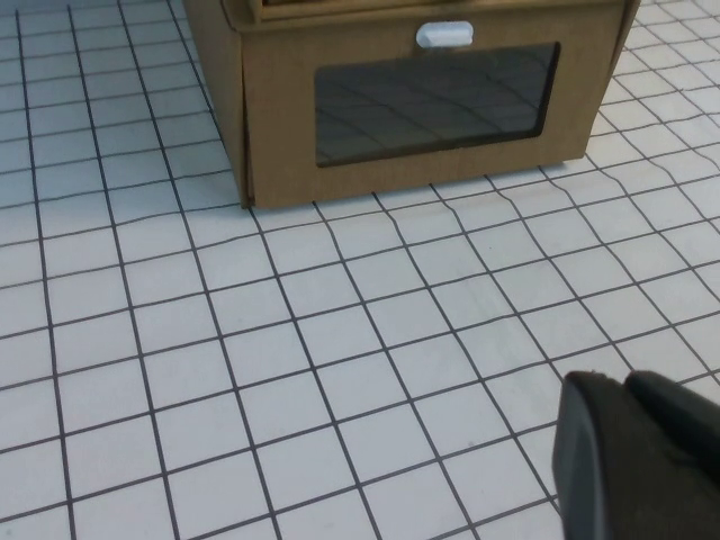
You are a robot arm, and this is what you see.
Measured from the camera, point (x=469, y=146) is 19.7 in away.
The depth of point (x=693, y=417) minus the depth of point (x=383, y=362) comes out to -12.2 in.
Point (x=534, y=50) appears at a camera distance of 18.1 in.
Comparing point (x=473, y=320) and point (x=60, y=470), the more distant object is point (x=473, y=320).
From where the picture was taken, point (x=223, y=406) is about 15.1 in away.
